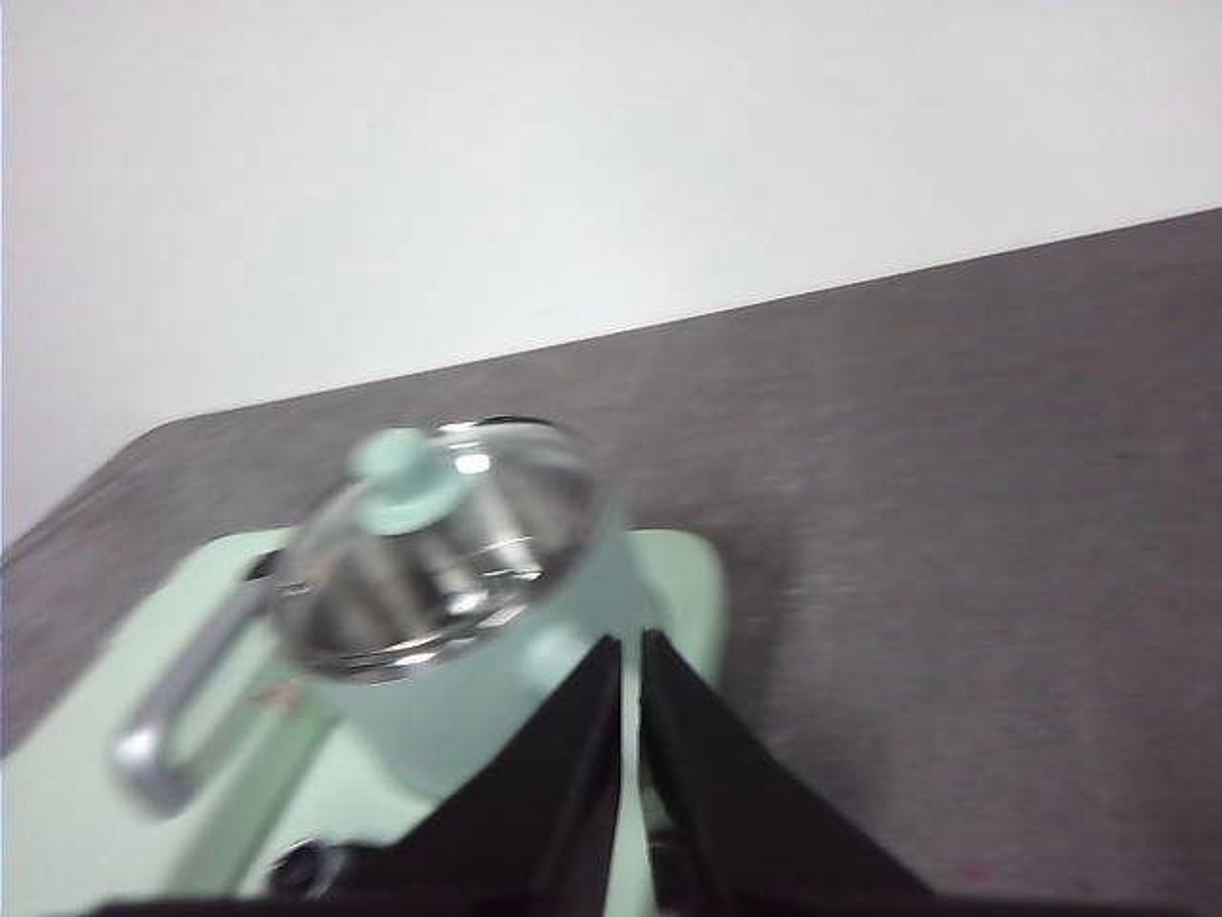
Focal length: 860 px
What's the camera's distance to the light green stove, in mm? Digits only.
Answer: 391
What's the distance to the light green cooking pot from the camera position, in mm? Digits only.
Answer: 394
